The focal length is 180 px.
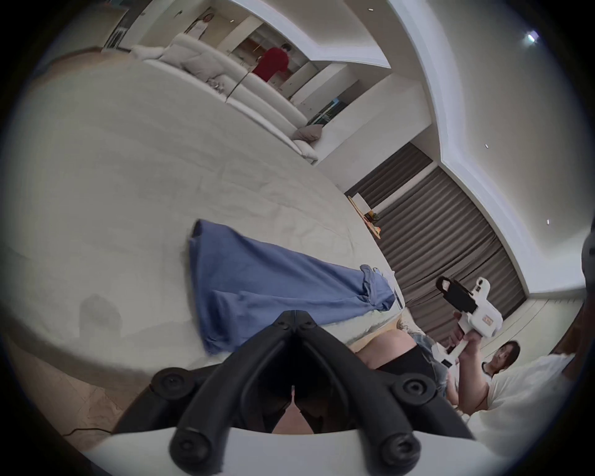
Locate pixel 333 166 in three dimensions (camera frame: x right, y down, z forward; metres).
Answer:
(0.492, -0.983, 2.233)

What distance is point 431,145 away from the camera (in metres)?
2.44

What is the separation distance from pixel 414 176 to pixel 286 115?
2.89 m

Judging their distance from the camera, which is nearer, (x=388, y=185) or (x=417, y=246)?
(x=417, y=246)

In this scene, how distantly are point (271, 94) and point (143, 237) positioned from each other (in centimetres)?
250.6

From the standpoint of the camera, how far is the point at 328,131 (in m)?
2.15

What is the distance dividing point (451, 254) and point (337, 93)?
13.141 ft

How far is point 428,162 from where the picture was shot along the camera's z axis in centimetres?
291.9

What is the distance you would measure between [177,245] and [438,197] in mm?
4033

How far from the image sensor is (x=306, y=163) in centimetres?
114.8

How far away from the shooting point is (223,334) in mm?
156

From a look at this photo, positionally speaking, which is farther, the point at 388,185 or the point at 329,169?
the point at 388,185

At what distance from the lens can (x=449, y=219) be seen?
8.377ft

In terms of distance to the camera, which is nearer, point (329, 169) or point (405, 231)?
point (329, 169)

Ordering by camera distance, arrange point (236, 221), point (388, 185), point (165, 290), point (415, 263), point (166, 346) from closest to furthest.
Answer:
point (166, 346), point (165, 290), point (236, 221), point (415, 263), point (388, 185)

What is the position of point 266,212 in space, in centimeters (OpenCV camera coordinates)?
(-6.7, -5.6, 36.2)

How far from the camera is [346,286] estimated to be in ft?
1.42

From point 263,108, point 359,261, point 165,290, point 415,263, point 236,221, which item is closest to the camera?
point 165,290

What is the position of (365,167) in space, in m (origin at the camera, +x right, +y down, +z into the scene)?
(1.011, -1.069, 2.377)

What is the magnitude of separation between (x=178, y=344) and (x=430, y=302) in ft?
12.04

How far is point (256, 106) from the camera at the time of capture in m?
1.77

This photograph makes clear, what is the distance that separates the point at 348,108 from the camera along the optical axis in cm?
201.1

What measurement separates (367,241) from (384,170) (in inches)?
135.99
